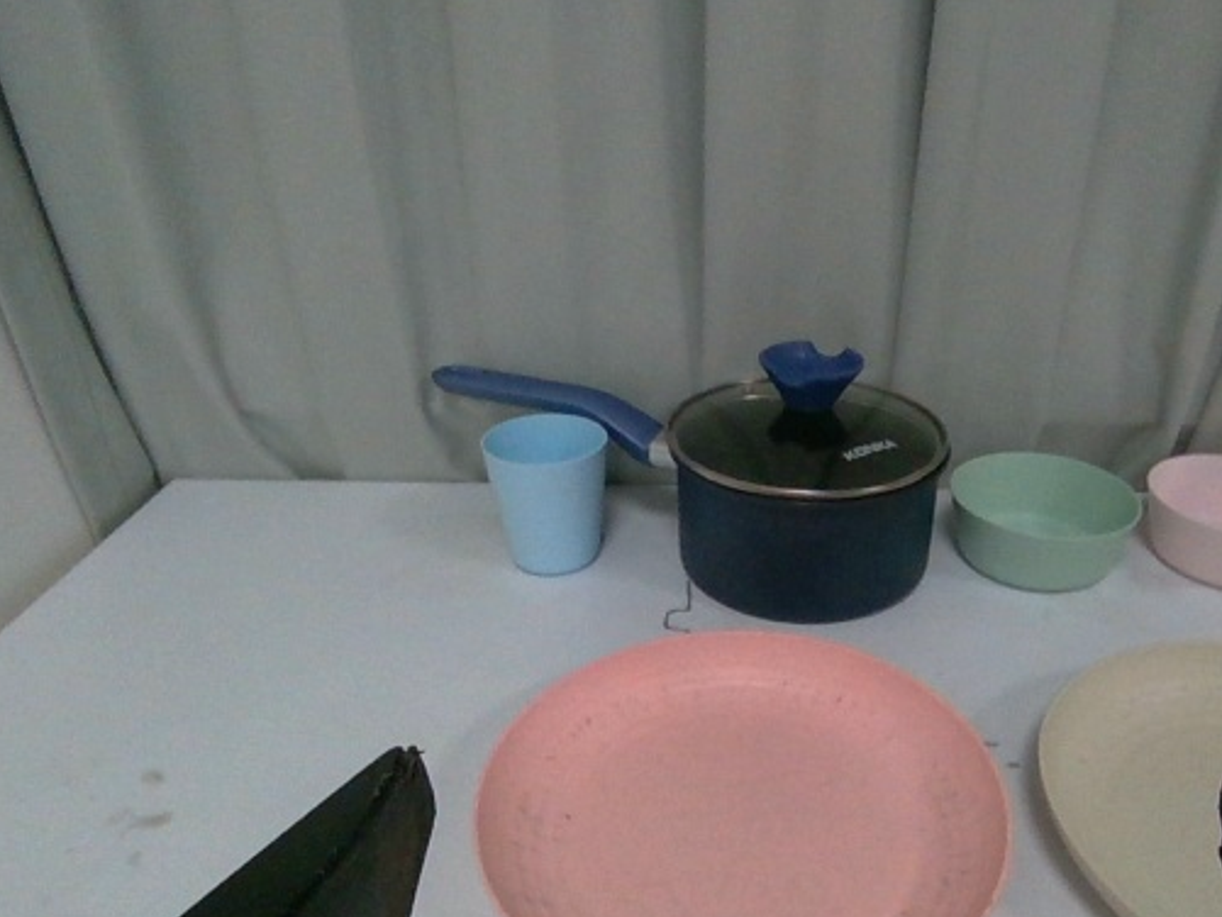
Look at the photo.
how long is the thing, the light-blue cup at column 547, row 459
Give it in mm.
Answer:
Approximately 102 mm
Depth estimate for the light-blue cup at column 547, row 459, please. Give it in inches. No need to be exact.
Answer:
Approximately 25 in
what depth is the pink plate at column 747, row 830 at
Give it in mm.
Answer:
Approximately 437 mm
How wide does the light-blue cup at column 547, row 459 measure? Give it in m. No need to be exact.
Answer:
Approximately 0.07 m
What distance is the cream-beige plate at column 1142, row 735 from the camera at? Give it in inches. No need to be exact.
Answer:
Approximately 19 in
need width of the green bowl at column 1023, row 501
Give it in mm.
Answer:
Approximately 103 mm
